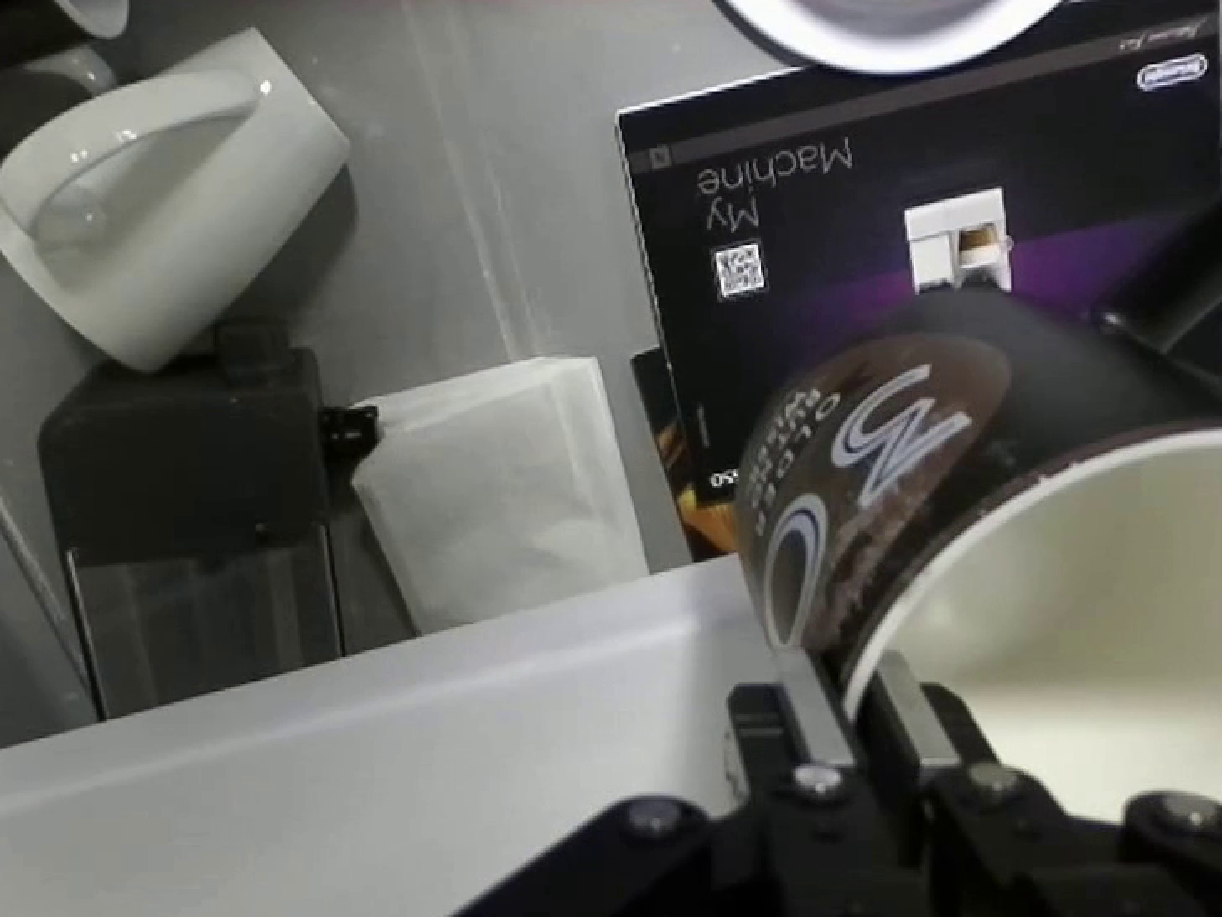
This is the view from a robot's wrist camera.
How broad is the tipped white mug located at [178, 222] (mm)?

about 103 mm

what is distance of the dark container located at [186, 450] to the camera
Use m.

about 0.369 m

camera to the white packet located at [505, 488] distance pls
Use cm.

about 42.9 cm

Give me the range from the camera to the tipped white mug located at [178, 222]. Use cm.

about 35.4 cm

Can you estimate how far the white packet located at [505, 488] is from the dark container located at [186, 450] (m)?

about 0.114 m

